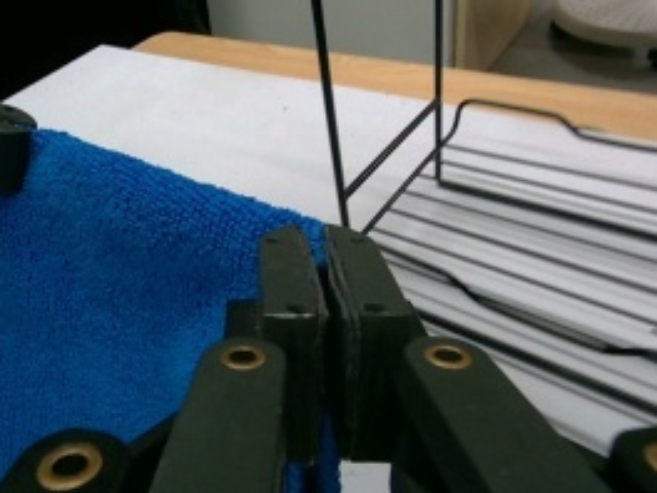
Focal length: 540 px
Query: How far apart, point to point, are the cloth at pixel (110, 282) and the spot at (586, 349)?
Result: approx 8.5 inches
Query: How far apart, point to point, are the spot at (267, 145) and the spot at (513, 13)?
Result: approx 65.3 inches
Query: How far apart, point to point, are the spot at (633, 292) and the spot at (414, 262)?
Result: approx 4.2 inches
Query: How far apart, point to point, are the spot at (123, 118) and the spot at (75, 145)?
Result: approx 14.4 inches
